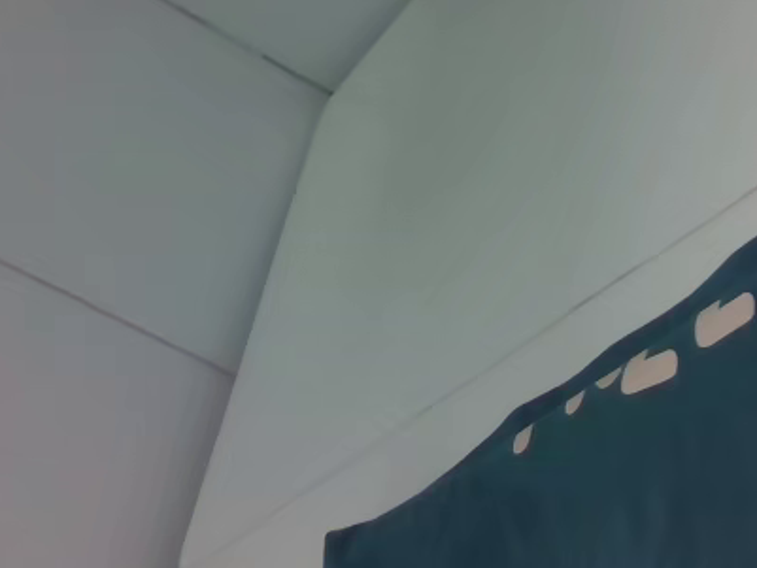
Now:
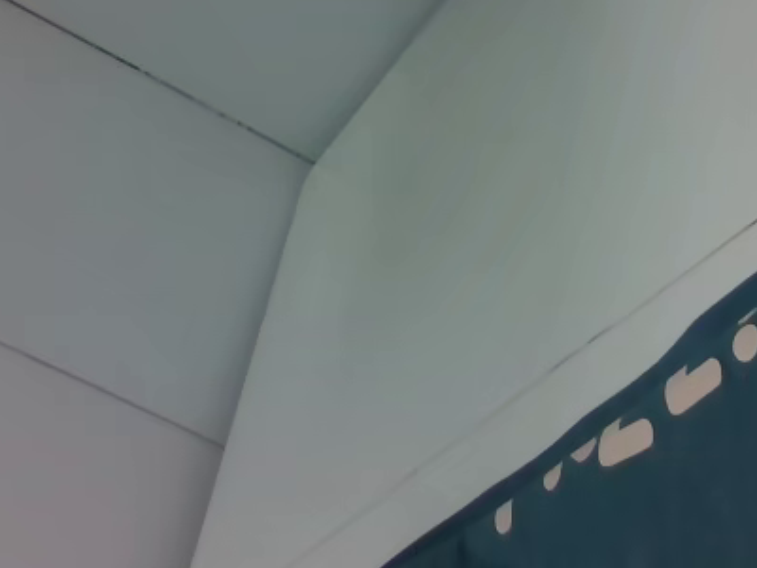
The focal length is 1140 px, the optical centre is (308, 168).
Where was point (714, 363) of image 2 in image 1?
[748, 297]
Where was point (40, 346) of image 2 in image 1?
[51, 268]
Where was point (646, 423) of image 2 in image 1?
[672, 354]
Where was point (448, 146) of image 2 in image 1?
[469, 75]
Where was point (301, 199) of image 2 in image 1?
[314, 128]
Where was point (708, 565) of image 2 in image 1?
[737, 498]
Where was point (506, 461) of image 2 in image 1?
[525, 391]
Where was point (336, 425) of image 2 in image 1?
[349, 353]
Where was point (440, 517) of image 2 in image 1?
[455, 446]
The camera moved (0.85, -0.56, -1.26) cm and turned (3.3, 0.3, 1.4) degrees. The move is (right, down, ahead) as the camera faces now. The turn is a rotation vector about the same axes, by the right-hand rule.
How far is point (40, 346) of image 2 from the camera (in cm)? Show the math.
Match in image 1: (51, 268)
Lens distortion: small
Without the rotation = (51, 268) rotated by (-3.3, -0.3, -1.4) degrees = (46, 341)
Parallax in x = 46 − 40 = 6 px, too small to triangulate
Depth by eye ≈ 109.7 cm
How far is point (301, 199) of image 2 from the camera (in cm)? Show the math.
Match in image 1: (314, 128)
Lens distortion: small
Without the rotation = (314, 128) rotated by (-3.3, -0.3, -1.4) degrees = (308, 194)
Parallax in x = 308 − 301 = 7 px, too small to triangulate
Depth by eye ≈ 133.2 cm
